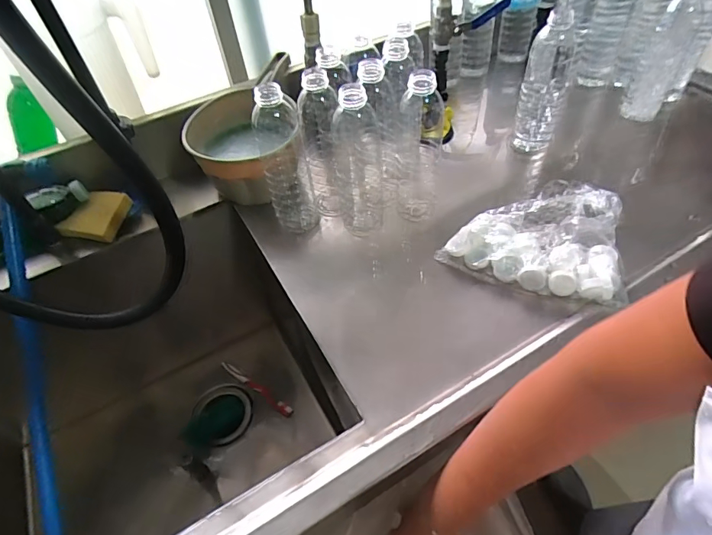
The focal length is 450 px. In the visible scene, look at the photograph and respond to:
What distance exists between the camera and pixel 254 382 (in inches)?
34.37

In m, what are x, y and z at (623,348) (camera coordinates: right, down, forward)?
(0.192, 0.059, 0.322)

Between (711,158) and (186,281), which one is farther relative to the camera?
(186,281)

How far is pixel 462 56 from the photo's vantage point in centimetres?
85.7

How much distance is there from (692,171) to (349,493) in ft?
2.251

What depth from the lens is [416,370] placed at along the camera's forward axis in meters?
0.504

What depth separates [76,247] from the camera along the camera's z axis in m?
0.694

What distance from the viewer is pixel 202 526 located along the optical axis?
0.417 m

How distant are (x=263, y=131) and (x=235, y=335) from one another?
462 millimetres

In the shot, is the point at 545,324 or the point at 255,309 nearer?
the point at 545,324

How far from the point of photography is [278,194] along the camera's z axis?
61.2cm

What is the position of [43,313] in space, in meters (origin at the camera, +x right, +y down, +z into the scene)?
(-0.420, 0.062, 0.602)

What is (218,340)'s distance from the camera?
3.147 feet

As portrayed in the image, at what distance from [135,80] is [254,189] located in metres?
0.494

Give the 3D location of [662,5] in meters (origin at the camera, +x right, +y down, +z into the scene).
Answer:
(0.506, -0.431, 0.737)

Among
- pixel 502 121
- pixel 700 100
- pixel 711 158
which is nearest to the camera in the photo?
pixel 711 158

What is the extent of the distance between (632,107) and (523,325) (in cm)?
48.3

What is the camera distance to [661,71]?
2.302 ft

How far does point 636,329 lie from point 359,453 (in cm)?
27.3

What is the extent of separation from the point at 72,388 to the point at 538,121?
980 millimetres

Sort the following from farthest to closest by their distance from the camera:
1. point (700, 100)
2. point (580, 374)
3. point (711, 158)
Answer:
point (700, 100)
point (711, 158)
point (580, 374)

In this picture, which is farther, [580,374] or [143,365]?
[143,365]

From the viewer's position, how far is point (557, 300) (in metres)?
0.548
